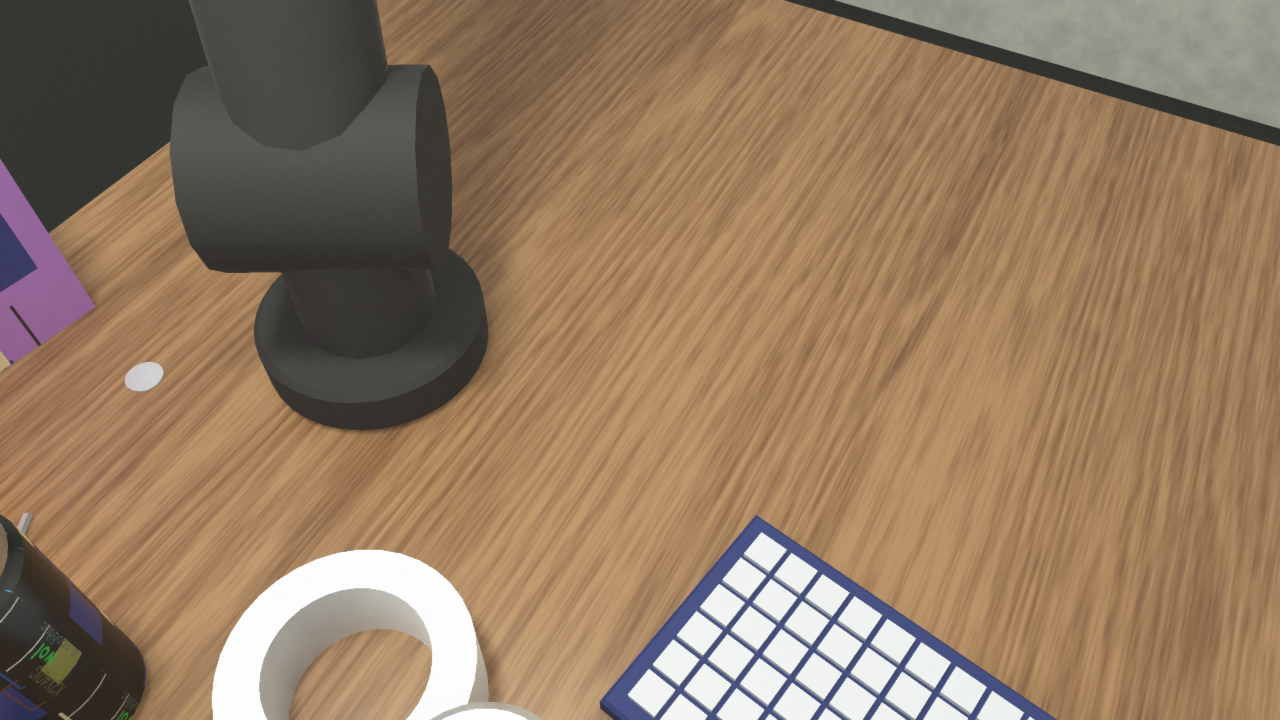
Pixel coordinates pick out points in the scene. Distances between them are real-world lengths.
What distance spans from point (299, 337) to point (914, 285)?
39.3 centimetres

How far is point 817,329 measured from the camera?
622mm

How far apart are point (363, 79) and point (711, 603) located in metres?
0.30

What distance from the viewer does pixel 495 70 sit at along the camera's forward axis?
2.594 ft

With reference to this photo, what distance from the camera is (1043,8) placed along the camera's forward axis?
7.169 ft

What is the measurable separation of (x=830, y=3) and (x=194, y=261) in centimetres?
208.8

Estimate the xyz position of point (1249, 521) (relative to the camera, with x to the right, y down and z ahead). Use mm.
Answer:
(338, 90, 538)

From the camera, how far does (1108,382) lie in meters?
0.60

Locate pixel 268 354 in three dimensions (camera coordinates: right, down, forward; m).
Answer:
(-0.215, -0.003, 0.559)

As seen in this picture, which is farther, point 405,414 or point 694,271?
point 694,271

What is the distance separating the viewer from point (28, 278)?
0.58 m

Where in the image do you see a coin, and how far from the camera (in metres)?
(144, 377), 0.589 metres

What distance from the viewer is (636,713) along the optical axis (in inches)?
17.89

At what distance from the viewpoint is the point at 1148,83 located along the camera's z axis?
7.182 ft

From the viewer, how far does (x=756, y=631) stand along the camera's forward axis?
1.565ft

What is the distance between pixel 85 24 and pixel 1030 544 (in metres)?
2.53

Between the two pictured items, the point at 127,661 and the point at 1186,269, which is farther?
the point at 1186,269

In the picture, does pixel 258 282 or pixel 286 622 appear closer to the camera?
pixel 286 622
